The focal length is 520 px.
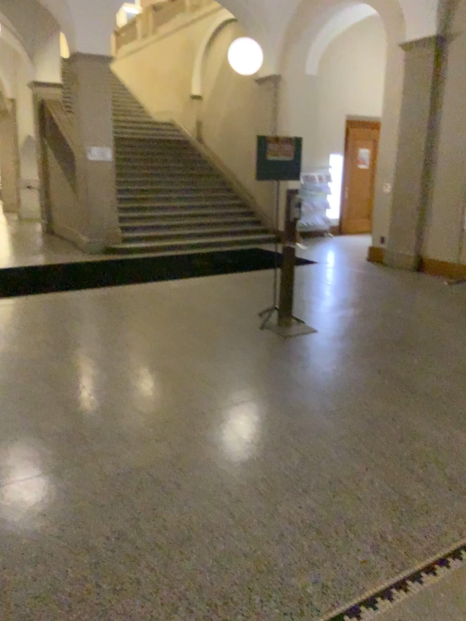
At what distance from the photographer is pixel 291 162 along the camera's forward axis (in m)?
4.96

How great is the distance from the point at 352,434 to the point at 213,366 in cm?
140

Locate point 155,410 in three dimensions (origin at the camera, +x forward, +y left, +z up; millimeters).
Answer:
(3404, 504, -699)

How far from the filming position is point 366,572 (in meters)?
2.04

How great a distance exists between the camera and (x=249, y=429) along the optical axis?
10.4ft

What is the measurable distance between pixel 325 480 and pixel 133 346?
2.43 metres

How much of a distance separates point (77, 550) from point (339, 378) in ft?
7.84

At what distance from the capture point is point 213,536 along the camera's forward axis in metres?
2.23

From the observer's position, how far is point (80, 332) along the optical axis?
16.3ft

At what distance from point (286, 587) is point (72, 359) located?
9.30ft

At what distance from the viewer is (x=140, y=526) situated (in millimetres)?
2279

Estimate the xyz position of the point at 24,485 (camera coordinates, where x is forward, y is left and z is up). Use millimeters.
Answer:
(2561, 1028, -899)

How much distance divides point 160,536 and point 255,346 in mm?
2528

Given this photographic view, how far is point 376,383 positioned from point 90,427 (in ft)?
6.83

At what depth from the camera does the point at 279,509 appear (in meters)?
2.41

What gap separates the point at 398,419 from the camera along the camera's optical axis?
331cm

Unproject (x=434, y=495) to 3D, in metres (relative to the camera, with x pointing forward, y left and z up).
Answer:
(2.54, -0.99, -0.94)

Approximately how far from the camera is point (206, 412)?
3381mm

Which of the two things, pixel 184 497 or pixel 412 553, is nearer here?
pixel 412 553
